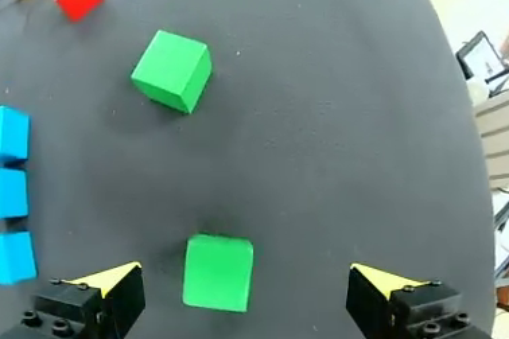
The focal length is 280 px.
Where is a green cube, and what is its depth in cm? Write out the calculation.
Location: (217, 272)
Opposite edges: (183, 269), (253, 276)
Apparent size = √((253 - 183)² + (276 - 269)²) = 70 px
Real size ≈ 3.1 cm
Depth = focal length · real size / apparent size = 280 · 3.1 / 70 = 12.4 cm
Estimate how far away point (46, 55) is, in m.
0.16
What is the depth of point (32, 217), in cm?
14.6
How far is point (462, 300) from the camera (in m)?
0.14
